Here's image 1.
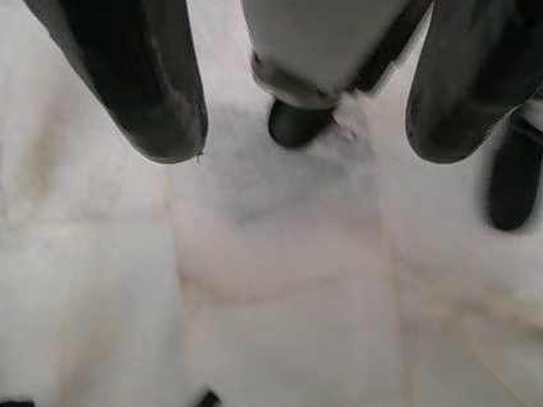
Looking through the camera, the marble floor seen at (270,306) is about 62.1 cm away.
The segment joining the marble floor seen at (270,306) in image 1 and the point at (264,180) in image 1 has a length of 15.0 cm.
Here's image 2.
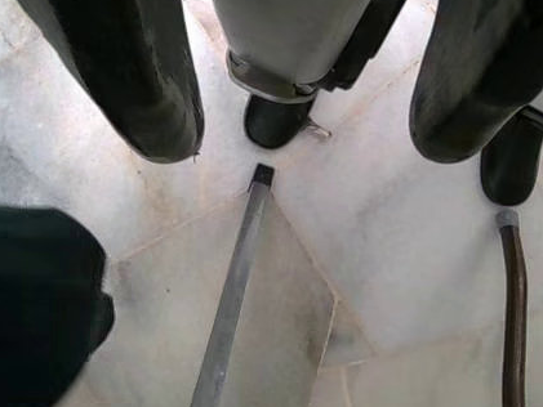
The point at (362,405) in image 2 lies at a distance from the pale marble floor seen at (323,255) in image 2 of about 18.8 cm.
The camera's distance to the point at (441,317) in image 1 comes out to 60.8 cm.
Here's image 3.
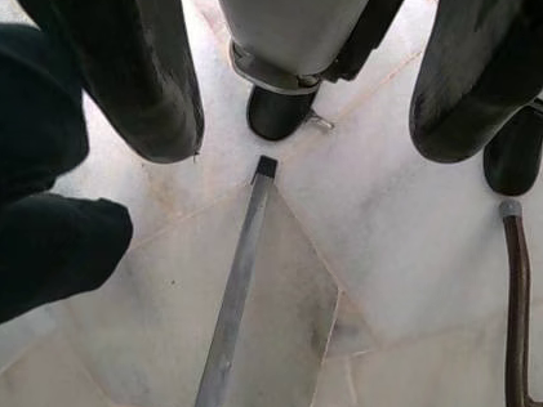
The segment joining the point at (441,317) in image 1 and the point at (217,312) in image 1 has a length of 26.7 cm.
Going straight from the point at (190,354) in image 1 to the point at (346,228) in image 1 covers 23.8 cm.
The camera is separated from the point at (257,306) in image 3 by 62.2 cm.
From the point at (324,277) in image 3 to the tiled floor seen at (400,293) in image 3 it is 9.5 cm.
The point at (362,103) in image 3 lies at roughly 62.0 cm from the camera.
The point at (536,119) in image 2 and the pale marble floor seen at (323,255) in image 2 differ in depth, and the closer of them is the point at (536,119) in image 2.
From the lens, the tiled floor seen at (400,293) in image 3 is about 62.4 cm away.
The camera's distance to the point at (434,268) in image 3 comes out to 62.3 cm.
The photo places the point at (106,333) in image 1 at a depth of 63.0 cm.
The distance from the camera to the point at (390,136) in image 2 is 61.7 cm.
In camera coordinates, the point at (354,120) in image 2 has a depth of 61.6 cm.
